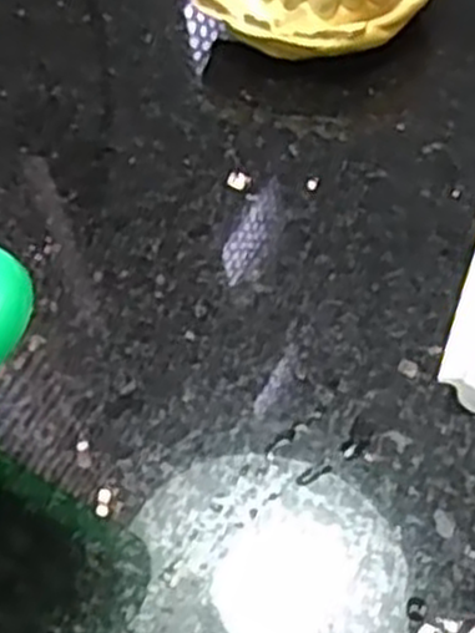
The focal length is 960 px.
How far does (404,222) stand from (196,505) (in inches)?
3.33

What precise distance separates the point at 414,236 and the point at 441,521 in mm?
72

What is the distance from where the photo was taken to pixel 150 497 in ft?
0.62

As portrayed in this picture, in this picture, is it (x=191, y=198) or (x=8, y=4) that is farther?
(x=8, y=4)

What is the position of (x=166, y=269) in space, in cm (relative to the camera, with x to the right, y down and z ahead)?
(-1.6, -1.1, 22.4)

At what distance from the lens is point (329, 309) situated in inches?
8.37

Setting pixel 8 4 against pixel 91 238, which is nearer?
pixel 91 238

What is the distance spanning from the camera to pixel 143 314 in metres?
0.22

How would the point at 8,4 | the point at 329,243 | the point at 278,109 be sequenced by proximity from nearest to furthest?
1. the point at 329,243
2. the point at 278,109
3. the point at 8,4

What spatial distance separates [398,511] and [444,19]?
15.1cm

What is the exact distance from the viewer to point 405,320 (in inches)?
8.21

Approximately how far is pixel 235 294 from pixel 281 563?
6.5 cm

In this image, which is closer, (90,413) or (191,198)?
(90,413)

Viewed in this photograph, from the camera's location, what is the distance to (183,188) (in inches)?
9.42

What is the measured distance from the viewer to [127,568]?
7.14 inches

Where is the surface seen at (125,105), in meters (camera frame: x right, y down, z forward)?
(-0.030, -0.056, 0.259)

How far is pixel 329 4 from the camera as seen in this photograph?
0.801ft

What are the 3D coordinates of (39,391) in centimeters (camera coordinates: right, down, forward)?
(-4.2, 1.6, 20.7)

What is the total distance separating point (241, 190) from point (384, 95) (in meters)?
0.05

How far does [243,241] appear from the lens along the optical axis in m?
0.23

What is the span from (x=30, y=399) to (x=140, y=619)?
55 millimetres

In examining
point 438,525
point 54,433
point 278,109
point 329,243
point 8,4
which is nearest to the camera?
point 438,525

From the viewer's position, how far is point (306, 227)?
0.746 ft
